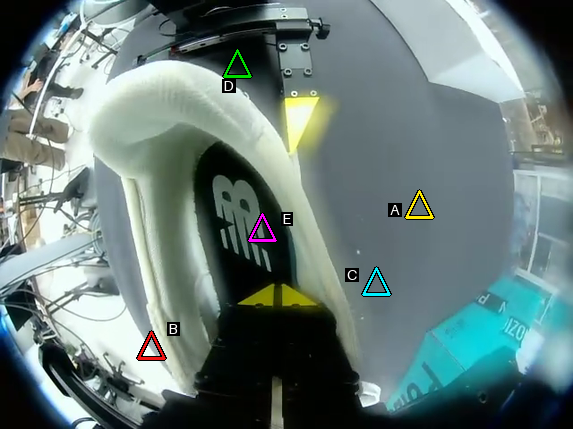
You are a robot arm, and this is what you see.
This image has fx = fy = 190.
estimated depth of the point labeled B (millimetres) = 172
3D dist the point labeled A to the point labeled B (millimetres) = 370
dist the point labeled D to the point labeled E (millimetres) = 147
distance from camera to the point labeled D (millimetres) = 123
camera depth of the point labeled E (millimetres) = 99
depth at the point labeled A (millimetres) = 145
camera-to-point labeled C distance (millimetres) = 156
